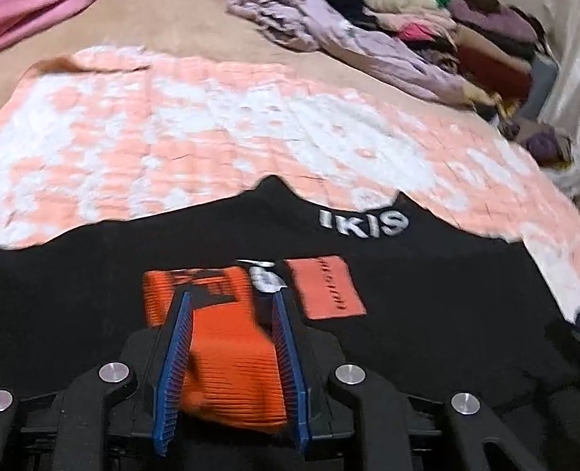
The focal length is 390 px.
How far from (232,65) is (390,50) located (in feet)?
1.811

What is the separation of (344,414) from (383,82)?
2.880 ft

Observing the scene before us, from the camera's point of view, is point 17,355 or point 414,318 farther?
point 414,318

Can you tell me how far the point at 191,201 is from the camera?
0.879 feet

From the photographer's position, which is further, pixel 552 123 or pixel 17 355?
pixel 552 123

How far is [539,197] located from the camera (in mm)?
589

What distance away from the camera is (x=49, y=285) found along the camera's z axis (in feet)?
0.533

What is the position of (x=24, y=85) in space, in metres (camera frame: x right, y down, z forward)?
(-0.290, -0.166, 0.328)

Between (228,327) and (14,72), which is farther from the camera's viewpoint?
(14,72)

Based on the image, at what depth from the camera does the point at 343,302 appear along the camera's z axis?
0.229 meters

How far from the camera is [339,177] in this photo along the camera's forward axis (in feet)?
1.224

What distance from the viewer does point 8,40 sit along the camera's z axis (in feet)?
1.349

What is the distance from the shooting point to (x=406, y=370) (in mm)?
204

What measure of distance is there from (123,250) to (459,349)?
0.715ft

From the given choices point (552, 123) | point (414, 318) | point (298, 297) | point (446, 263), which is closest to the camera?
point (298, 297)

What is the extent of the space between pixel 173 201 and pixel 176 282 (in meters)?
0.094

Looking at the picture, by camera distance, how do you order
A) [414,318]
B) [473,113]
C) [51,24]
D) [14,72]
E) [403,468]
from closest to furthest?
[403,468] < [414,318] < [14,72] < [51,24] < [473,113]

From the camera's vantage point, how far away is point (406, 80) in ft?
2.711

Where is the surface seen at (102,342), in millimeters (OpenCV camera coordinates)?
(-81, 49, 152)

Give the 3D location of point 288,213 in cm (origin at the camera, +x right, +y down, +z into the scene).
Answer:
(-0.1, -1.5, 26.6)

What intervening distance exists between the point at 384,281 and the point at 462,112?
0.808 m

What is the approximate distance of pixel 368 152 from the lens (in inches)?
17.54

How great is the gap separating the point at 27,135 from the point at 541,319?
0.480 metres
